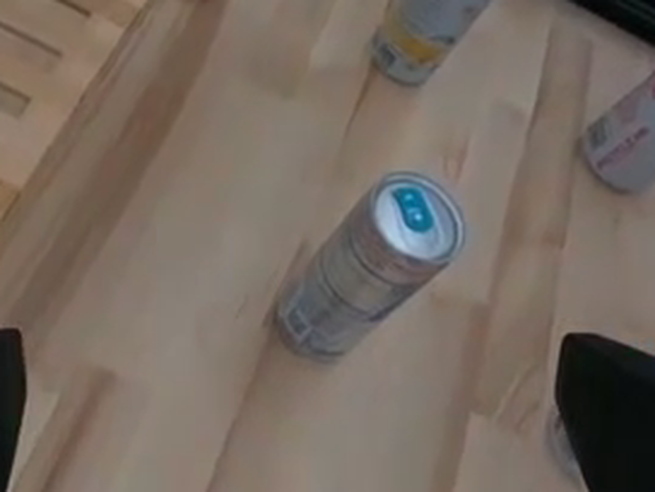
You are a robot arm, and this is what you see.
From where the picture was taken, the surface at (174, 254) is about 47.6cm away.
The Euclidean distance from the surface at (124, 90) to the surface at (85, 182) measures 7.9cm.
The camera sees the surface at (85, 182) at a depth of 47.3cm.
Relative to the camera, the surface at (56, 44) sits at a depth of 30.8cm.
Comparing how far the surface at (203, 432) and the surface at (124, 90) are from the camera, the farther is the surface at (124, 90).
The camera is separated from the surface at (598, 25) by 75.7cm.
